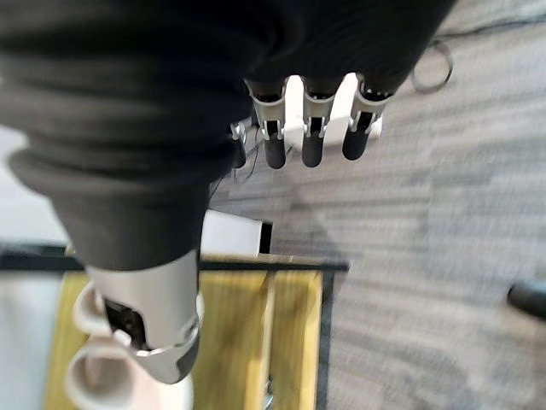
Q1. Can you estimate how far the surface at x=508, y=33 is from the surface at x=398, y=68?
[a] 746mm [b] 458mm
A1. a

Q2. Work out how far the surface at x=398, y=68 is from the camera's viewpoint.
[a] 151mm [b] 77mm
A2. b

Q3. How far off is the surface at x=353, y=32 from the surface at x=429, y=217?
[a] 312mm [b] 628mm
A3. b

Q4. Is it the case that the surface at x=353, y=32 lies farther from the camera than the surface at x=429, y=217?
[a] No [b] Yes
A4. a

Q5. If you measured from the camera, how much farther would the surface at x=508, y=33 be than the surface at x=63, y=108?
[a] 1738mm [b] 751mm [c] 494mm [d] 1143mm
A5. c

